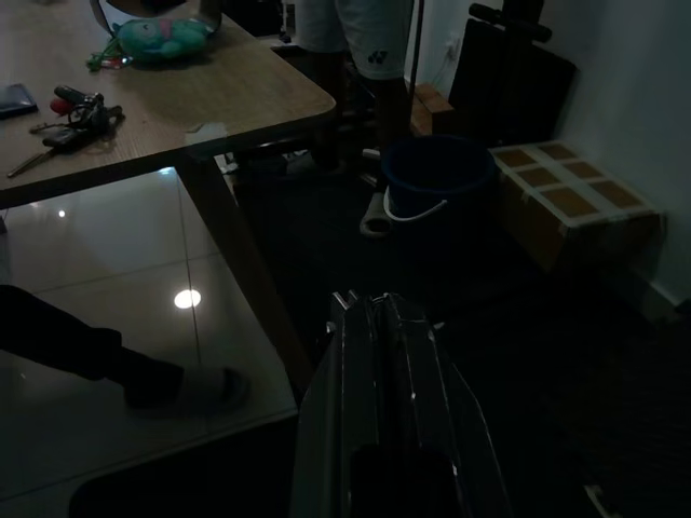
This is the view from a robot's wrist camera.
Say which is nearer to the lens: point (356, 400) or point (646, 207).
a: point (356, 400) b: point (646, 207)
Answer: a
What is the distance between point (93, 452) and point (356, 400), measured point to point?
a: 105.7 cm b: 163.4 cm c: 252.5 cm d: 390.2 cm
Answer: a
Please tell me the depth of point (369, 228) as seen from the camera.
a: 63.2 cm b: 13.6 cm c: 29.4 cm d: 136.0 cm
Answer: d
